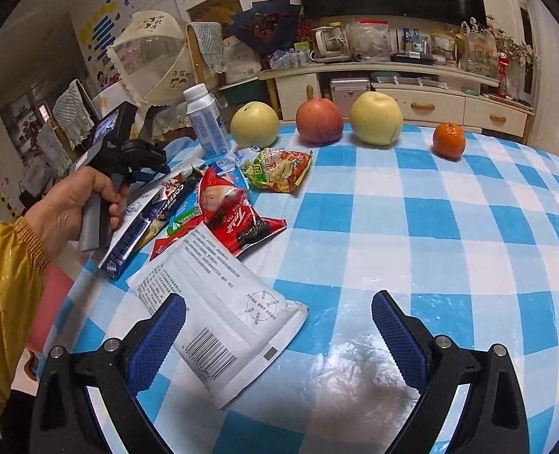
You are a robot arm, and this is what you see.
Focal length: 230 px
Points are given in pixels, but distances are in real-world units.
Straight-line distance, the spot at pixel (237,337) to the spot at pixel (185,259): 0.079 metres.
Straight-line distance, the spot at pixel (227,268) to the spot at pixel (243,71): 1.491 metres.
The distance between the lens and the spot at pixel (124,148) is 0.241 metres.
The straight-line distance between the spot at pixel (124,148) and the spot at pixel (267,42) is 1.218 metres.
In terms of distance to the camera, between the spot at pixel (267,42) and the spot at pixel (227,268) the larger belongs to the spot at pixel (267,42).
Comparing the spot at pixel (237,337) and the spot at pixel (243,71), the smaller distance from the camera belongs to the spot at pixel (237,337).
